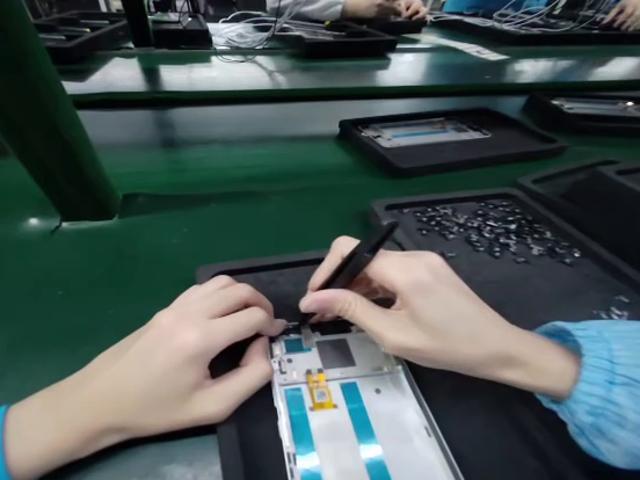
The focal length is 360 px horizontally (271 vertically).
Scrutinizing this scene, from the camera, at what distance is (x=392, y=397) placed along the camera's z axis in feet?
0.690

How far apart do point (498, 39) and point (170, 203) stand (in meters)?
1.199

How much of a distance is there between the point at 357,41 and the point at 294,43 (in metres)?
0.139

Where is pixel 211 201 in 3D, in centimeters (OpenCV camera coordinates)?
(-10.5, -4.9, 33.6)

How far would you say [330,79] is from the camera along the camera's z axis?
112.4 cm

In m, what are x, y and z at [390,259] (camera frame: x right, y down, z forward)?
(0.033, 0.012, 0.183)

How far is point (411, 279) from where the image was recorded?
0.586 feet

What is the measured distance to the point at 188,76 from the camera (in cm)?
75.9

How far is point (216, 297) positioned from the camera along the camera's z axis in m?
0.194

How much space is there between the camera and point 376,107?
4.025ft

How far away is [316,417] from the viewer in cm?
19.5

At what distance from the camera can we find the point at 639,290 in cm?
30.6

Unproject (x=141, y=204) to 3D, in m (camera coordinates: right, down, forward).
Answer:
(-0.169, -0.044, 0.323)

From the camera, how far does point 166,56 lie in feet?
2.289
